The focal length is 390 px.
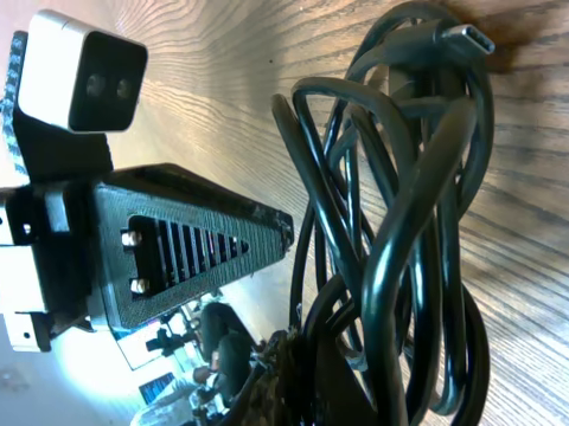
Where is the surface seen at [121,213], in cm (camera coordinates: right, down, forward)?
(-6.4, 0.0, 15.7)

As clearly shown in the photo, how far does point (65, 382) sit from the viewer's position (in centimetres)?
266.2

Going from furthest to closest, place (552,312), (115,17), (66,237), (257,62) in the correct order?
(115,17) > (257,62) > (66,237) > (552,312)

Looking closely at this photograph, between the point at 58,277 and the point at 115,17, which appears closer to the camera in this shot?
the point at 58,277

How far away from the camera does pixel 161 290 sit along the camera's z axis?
169 mm

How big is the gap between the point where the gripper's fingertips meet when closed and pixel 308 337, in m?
0.01

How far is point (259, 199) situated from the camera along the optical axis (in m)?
0.33

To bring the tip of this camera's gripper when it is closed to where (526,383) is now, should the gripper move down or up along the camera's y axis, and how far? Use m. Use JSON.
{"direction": "down", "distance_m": 0.028}

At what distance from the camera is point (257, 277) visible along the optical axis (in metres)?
0.43

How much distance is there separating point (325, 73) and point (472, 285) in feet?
0.36

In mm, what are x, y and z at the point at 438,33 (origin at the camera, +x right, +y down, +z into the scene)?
(39, -46, 94)

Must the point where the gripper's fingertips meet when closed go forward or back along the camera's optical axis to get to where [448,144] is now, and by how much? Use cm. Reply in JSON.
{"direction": "back", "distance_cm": 3.1}

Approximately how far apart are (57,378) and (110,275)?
3.06 meters

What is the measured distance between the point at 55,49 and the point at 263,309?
0.36m

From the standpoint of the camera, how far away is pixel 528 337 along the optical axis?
12.4cm

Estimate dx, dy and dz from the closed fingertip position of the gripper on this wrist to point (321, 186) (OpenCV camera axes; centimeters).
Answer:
(0.2, -4.1, 0.1)

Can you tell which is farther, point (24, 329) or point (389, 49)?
point (24, 329)

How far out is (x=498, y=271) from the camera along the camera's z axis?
125mm

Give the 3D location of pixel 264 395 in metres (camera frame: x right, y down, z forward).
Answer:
(-0.003, 0.030, 0.063)

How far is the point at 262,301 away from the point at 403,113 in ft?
1.27

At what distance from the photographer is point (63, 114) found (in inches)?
6.13

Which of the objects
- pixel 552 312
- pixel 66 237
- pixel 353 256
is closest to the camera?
pixel 353 256

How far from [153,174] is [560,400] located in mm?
182

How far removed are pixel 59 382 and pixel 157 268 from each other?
3069 mm

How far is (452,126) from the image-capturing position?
6.6 centimetres

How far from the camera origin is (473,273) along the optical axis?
136mm

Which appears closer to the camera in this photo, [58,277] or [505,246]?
[505,246]
